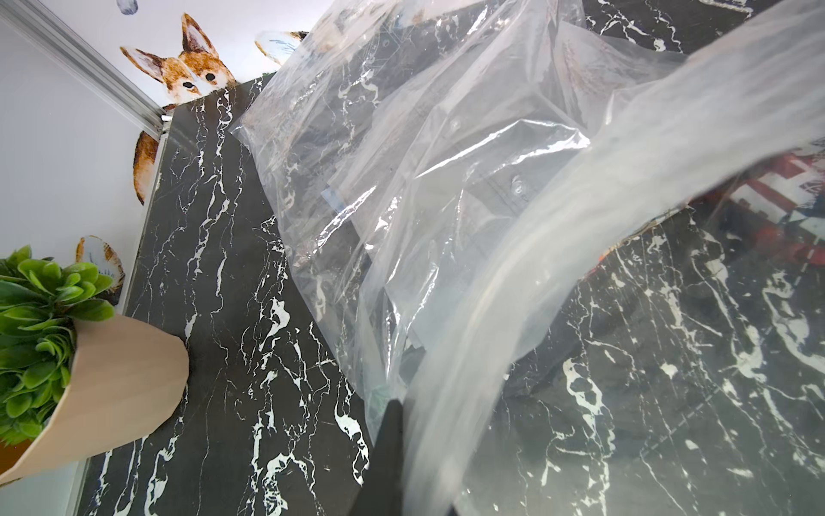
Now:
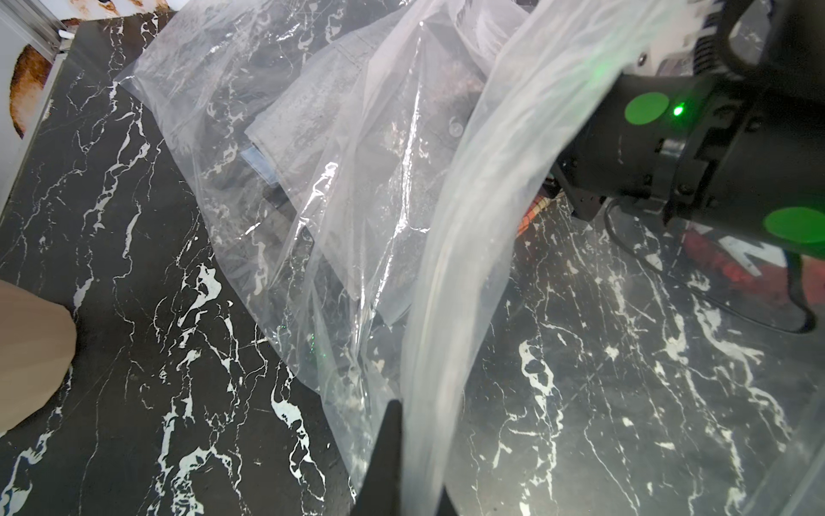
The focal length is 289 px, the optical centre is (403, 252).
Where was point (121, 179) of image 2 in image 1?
[211, 231]
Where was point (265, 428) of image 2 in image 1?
[331, 439]
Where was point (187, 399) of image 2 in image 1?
[269, 412]
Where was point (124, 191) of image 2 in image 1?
[214, 241]
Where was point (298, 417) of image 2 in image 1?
[357, 430]
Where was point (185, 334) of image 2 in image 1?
[265, 358]
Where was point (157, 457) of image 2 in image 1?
[250, 460]
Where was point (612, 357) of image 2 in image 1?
[670, 375]
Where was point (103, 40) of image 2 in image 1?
[192, 118]
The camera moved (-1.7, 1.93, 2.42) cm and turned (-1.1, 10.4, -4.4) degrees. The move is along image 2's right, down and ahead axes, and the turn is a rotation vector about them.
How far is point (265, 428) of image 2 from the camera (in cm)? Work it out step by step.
Same point in image 1: (331, 439)
Lens distortion: small, but non-square pixels can throw off triangulation
Depth by eye ≈ 24.1 cm
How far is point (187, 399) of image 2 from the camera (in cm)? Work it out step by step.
Same point in image 1: (269, 412)
Lens distortion: small, but non-square pixels can throw off triangulation
Depth by eye ≈ 25.0 cm
